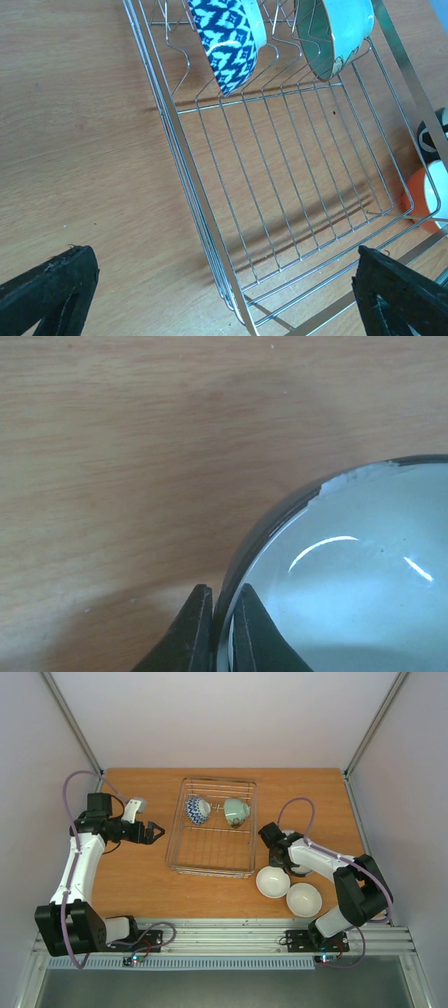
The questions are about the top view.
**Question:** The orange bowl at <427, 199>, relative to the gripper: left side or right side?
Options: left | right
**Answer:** right

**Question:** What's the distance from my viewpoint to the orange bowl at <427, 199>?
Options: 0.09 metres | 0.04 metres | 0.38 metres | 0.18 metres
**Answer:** 0.38 metres

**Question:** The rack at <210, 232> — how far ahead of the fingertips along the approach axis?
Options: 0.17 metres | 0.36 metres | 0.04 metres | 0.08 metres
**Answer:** 0.08 metres

